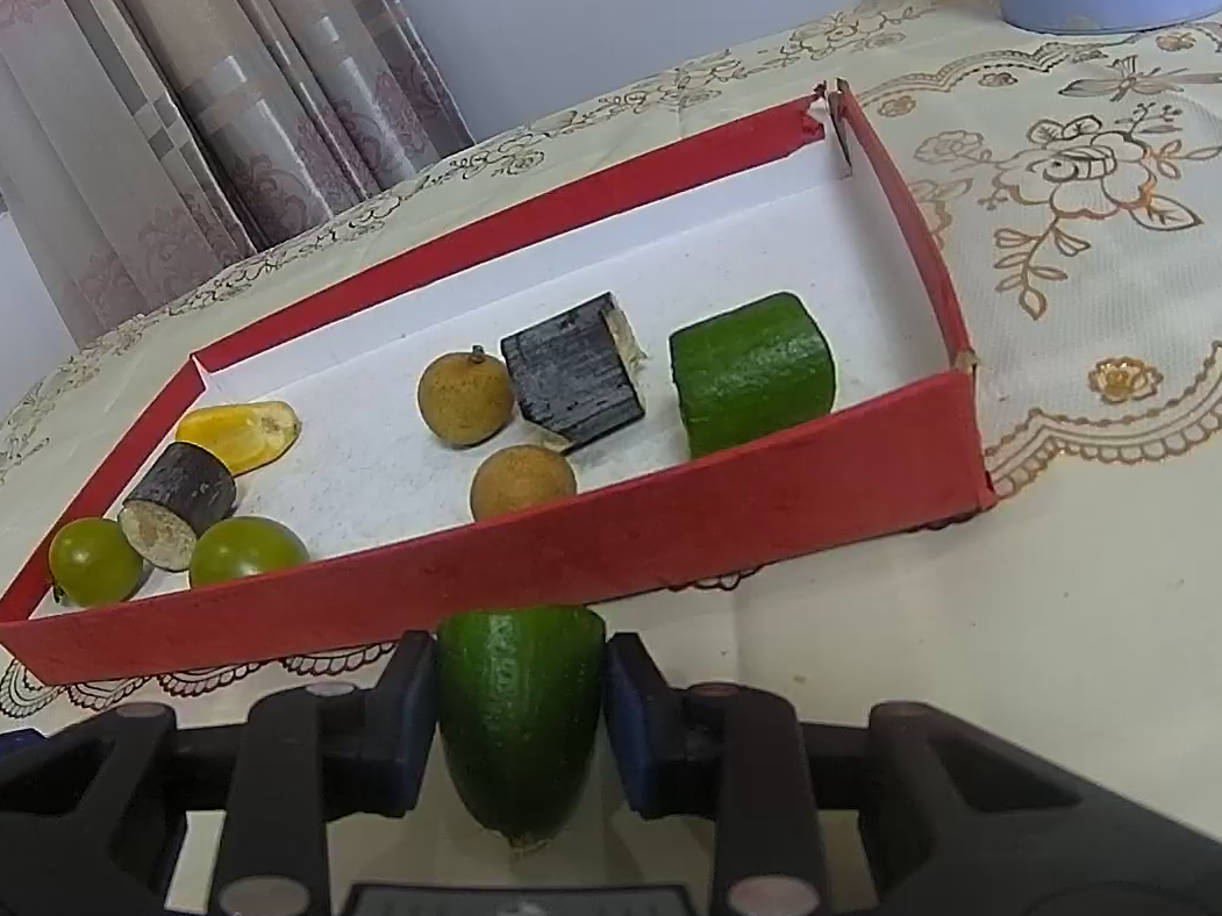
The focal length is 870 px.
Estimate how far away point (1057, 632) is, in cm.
12.9
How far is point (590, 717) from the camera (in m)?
0.123
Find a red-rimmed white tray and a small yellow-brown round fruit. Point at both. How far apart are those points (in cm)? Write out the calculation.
Red-rimmed white tray: at (762, 205), depth ≈ 30.6 cm
Small yellow-brown round fruit: at (464, 393), depth ≈ 25.8 cm
Difference across the image ≈ 13.0 cm
Depth difference = 30.6 - 25.8 = 4.8 cm
Total distance = √(difference across the image² + depth difference²) = √(13.0² + 4.8²) = 13.9 cm
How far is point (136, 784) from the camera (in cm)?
7.2
